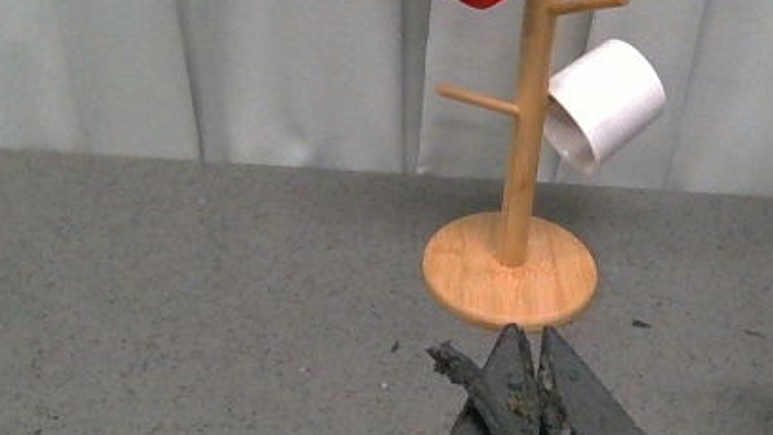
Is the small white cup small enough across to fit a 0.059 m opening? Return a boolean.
False
